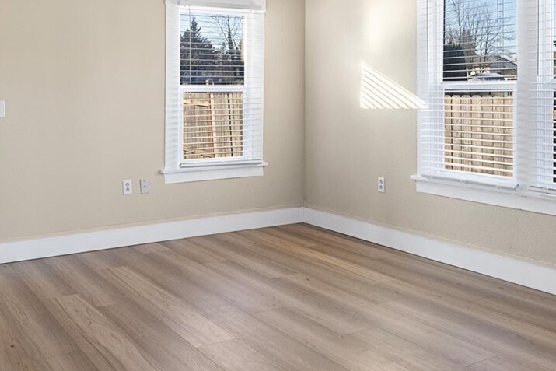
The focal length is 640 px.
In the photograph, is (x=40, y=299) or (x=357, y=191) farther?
(x=357, y=191)

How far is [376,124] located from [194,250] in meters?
1.83

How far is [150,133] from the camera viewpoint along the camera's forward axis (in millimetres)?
5397

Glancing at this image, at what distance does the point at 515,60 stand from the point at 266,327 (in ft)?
7.80

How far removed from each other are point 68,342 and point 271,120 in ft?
10.7

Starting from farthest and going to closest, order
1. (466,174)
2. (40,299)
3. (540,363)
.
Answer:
(466,174) > (40,299) > (540,363)

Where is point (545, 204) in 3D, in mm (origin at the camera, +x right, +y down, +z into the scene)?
(1667, 106, 4157)

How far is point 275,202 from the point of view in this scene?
6206mm

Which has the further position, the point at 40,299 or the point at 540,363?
the point at 40,299

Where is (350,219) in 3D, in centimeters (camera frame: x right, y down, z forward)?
(63, 28, 578)

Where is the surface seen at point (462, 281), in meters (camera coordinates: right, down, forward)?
(1.21, 0.62, 4.40)

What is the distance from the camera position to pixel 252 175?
236 inches

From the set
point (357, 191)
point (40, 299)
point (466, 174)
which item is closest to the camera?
point (40, 299)

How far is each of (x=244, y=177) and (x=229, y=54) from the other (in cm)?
114

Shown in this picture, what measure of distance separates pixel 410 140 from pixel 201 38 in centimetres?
203

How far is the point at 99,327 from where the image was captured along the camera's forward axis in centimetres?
348

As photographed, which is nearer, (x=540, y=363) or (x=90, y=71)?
(x=540, y=363)

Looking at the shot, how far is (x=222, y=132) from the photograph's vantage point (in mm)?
5830

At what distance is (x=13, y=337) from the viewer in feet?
10.9

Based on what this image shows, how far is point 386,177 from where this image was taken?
17.5 feet

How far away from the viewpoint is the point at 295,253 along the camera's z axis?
5119mm

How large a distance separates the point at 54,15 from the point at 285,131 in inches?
94.2

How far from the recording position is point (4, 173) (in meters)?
4.73
